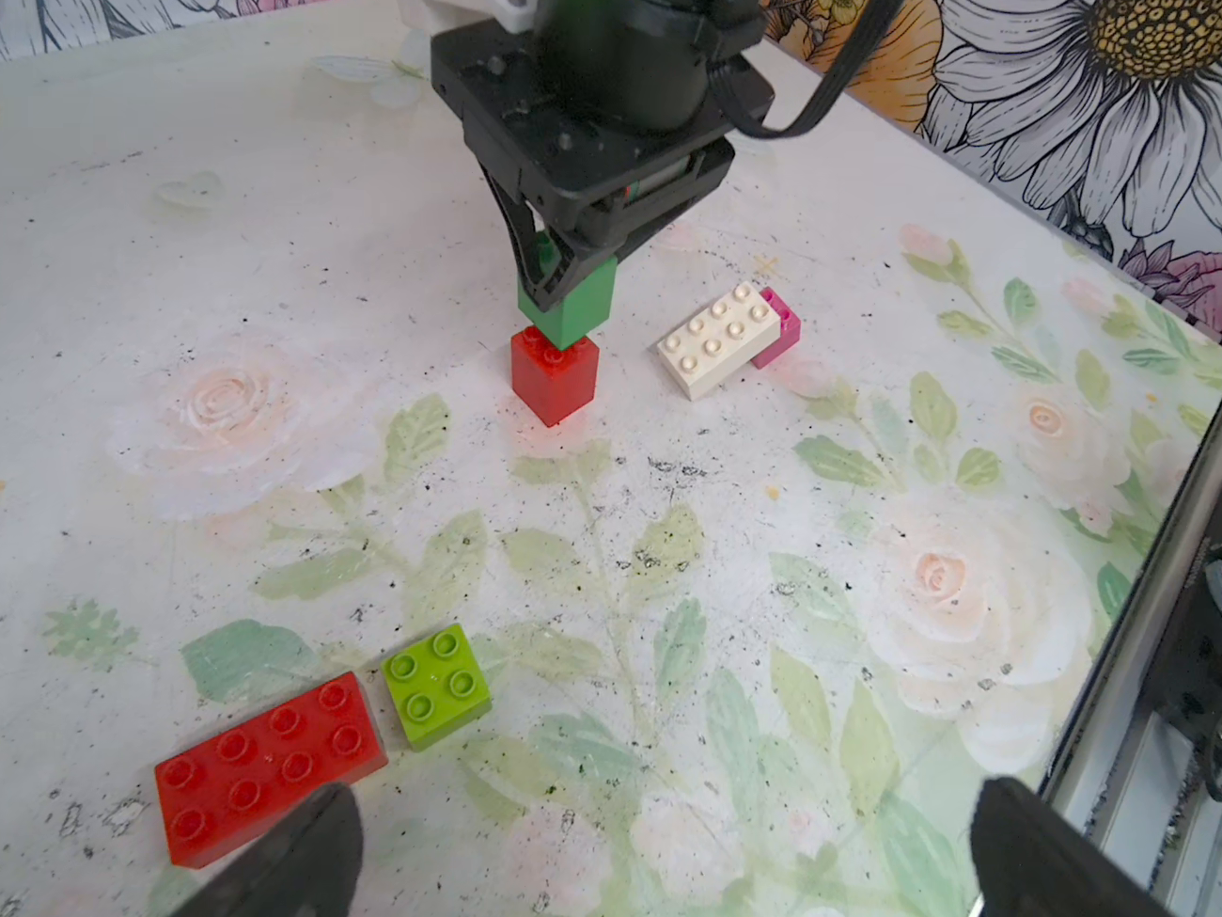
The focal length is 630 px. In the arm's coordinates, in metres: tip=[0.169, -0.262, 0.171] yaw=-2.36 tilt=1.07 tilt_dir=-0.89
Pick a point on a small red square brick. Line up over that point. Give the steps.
Small red square brick: pixel (555, 375)
Going straight down, the gripper lands at: (598, 879)
Error right in the picture ~ -0.034 m
Error up in the picture ~ 0.190 m
Picture right, in the arm's axes = (cos(yaw), sin(yaw)) = (cos(-2.36), sin(-2.36)) = (-0.710, -0.704)
Picture up, in the arm's axes = (-sin(yaw), cos(yaw)) = (0.704, -0.710)
Move = error right * picture right + error up * picture up = -0.034 * (-0.710, -0.704) + 0.190 * (0.704, -0.710) = (0.158, -0.111) m
New position = tip + move = (0.169, -0.262) + (0.158, -0.111) = (0.327, -0.373) m
Length of the move = sqrt(0.158**2 + (-0.111)**2) = 0.193 m
Lined up before moving (within 0.02 m)? 0.193 >= 0.02, so no
